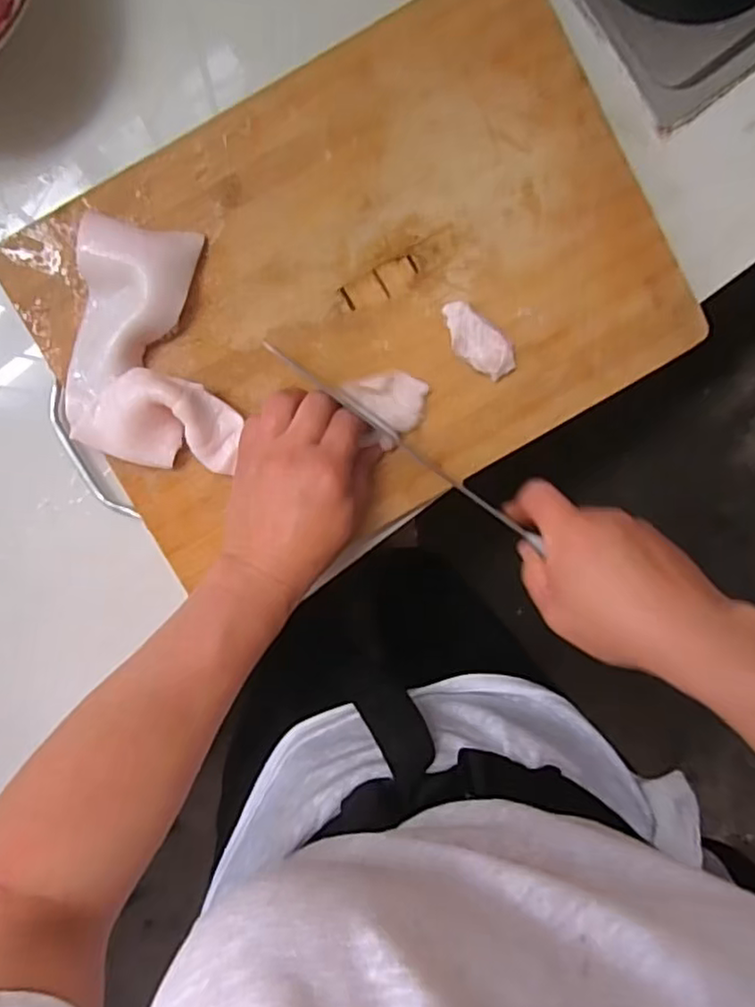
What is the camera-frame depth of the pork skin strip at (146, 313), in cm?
40.5
